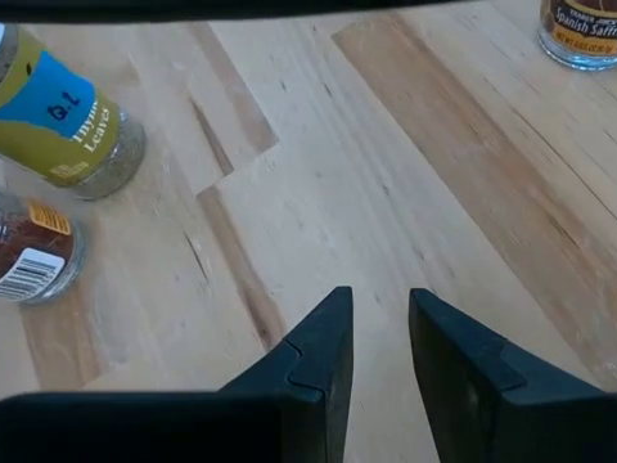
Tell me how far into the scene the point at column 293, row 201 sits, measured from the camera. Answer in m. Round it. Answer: about 0.17 m
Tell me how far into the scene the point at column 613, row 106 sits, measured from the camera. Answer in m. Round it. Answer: about 0.14 m
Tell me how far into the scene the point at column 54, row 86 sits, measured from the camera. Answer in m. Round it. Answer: about 0.15 m
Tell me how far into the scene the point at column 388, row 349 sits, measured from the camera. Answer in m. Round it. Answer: about 0.14 m
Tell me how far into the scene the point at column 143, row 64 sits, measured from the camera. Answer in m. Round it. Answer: about 0.22 m
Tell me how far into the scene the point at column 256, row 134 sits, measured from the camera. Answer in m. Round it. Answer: about 0.18 m
